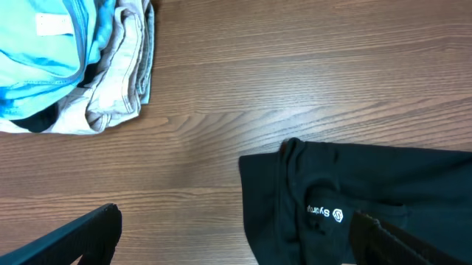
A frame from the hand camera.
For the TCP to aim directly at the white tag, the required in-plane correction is 20.5 cm to the left and 6.4 cm up.
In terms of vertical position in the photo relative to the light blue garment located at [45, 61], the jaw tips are further down.
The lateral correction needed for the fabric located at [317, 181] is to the right.
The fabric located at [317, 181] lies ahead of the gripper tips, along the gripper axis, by 21.9 cm.
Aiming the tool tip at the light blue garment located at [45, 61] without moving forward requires 21.0 cm to the left and 2.8 cm up.
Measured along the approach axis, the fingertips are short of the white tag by 22.0 cm.
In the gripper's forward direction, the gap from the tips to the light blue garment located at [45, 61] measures 19.7 cm.
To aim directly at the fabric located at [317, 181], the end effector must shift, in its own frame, down.
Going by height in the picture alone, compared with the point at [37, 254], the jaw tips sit higher.
